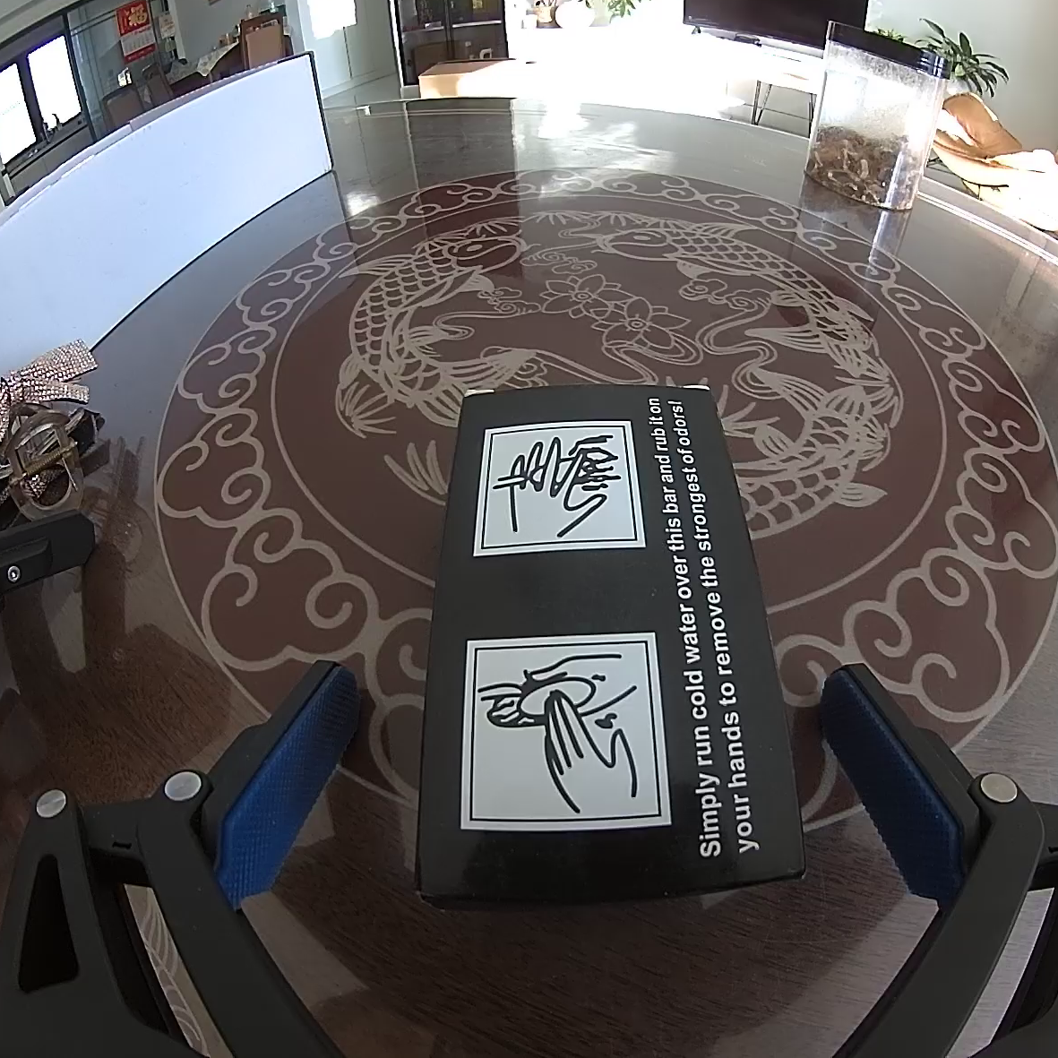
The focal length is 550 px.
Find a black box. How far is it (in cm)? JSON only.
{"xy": [608, 740], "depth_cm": 8.0}
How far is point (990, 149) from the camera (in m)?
1.17
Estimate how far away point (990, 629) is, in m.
0.12
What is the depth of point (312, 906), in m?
0.08
